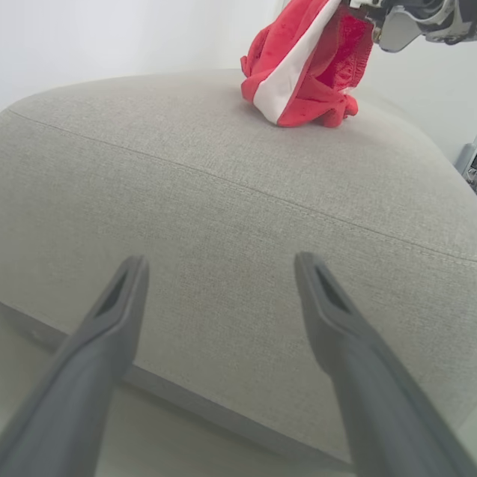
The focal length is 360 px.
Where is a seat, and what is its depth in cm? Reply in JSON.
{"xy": [235, 199], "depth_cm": 30.1}
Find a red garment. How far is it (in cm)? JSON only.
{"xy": [306, 58], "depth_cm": 34.4}
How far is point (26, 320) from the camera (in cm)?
41.6
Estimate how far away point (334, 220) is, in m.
0.289
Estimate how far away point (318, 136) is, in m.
0.375
